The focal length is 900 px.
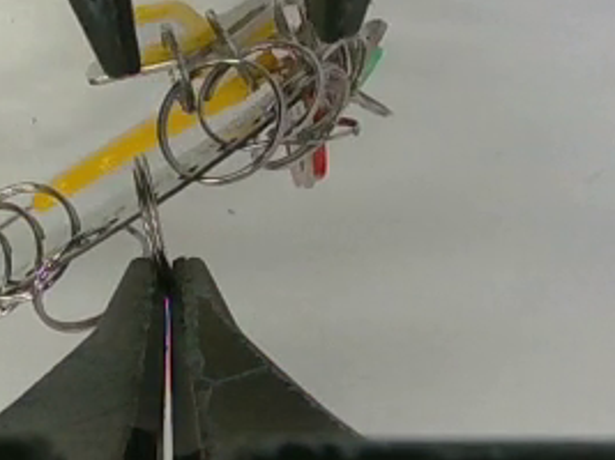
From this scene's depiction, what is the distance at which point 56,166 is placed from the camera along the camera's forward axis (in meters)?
0.281

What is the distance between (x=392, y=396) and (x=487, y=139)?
10.4 cm

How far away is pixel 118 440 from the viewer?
0.075 metres

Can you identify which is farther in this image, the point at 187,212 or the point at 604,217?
the point at 604,217

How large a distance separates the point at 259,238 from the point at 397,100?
6.5cm

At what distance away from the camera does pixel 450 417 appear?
35.9cm

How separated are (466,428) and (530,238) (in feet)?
0.269

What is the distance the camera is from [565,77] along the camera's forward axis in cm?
30.8

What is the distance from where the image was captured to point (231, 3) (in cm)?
27.2

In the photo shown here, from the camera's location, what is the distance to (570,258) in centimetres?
34.0

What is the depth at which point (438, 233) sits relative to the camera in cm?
32.3

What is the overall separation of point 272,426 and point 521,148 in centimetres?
25.0

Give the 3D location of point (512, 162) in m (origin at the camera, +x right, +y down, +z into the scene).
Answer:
(0.069, -0.024, 0.317)

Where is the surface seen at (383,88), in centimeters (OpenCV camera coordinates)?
(2.4, -4.6, 29.6)

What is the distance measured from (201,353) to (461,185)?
22.7 cm

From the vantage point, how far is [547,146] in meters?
0.318

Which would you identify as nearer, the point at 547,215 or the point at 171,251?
the point at 171,251

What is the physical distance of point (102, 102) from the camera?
276 millimetres

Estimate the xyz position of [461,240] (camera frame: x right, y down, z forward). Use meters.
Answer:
(0.053, 0.003, 0.326)

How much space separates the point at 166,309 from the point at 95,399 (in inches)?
1.39
